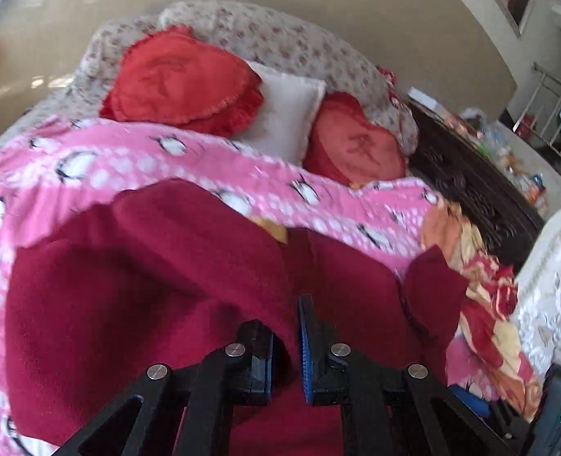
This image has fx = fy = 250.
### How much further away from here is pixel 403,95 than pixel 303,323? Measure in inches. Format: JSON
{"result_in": 43.1}

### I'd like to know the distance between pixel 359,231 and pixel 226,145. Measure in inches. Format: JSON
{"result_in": 7.5}

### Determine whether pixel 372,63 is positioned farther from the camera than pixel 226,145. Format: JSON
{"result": true}

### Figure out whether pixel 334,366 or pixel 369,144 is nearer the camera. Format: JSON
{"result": "pixel 334,366"}

